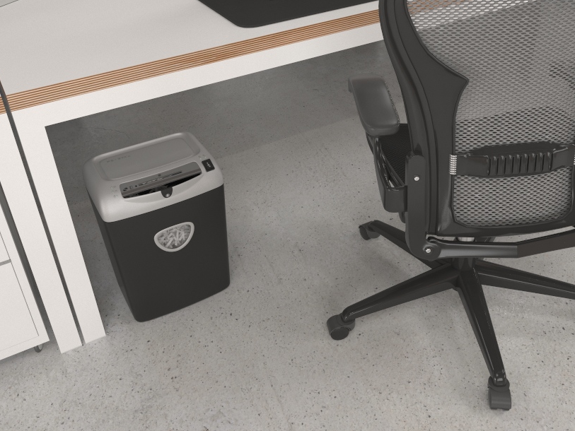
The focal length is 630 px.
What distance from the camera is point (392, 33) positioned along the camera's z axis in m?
1.17

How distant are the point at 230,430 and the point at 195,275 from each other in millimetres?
464

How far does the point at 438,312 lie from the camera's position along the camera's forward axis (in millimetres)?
1825

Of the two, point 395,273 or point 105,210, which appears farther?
point 395,273

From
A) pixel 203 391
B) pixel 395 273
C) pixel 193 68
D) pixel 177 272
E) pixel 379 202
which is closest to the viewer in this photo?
pixel 193 68

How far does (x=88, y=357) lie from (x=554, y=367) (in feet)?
4.08

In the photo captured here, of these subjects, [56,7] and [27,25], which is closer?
[27,25]

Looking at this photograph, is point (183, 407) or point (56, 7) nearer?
point (183, 407)

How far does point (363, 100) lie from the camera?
1447mm

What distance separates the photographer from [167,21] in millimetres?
1707

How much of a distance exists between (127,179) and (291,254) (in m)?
0.65

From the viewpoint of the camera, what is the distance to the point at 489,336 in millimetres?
1607

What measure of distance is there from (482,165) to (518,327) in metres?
0.67

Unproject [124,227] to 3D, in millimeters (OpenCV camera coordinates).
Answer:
(-421, 30, 1641)

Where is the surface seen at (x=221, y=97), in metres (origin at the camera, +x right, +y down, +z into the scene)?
(-0.33, -0.59, 3.08)

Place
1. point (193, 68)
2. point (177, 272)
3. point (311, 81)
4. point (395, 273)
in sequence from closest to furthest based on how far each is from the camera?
1. point (193, 68)
2. point (177, 272)
3. point (395, 273)
4. point (311, 81)

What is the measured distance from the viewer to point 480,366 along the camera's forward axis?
5.45ft

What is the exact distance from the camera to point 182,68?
1.52m

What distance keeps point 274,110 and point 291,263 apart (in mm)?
1101

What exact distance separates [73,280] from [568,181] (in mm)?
1273

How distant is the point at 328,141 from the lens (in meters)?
2.66

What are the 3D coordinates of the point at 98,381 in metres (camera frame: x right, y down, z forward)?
(-0.49, 0.43, 1.71)

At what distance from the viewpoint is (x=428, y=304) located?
1.85 metres
